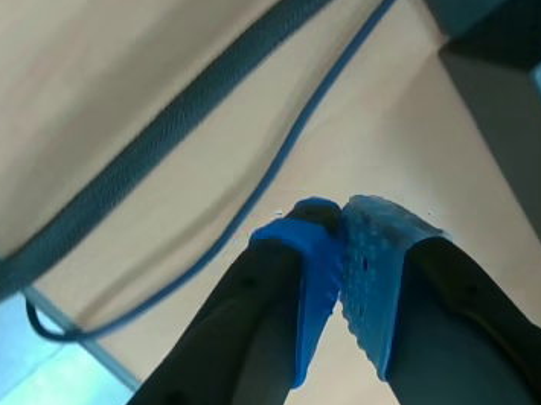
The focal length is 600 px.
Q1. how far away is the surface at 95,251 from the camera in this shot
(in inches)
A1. around 11.6 in

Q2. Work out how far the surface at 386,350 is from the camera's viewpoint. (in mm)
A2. around 110 mm

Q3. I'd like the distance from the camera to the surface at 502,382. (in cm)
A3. around 7.4 cm

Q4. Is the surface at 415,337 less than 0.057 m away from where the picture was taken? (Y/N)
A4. N

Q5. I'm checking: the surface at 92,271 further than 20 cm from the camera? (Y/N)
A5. Y

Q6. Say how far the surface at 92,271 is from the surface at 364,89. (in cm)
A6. around 16.3 cm

